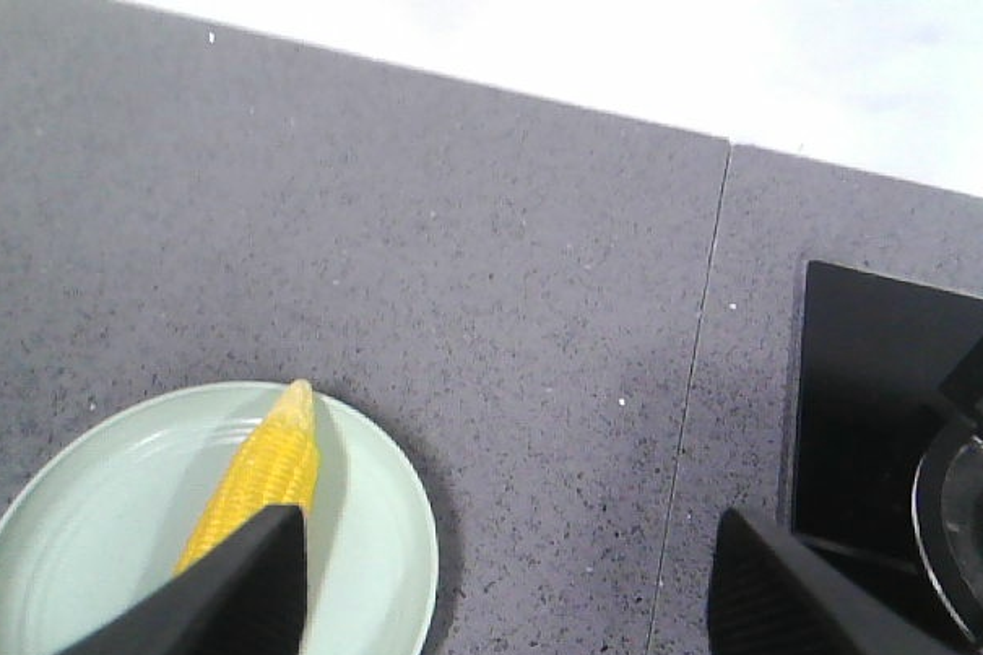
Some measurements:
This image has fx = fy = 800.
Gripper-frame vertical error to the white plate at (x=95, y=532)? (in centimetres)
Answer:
down by 13.4 cm
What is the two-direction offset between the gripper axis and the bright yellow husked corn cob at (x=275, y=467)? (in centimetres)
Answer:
left by 10.5 cm / down by 9.9 cm
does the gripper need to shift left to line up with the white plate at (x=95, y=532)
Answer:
yes
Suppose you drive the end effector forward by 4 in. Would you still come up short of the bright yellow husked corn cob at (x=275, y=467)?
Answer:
yes
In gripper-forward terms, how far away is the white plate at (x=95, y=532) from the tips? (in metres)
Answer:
approx. 0.219 m
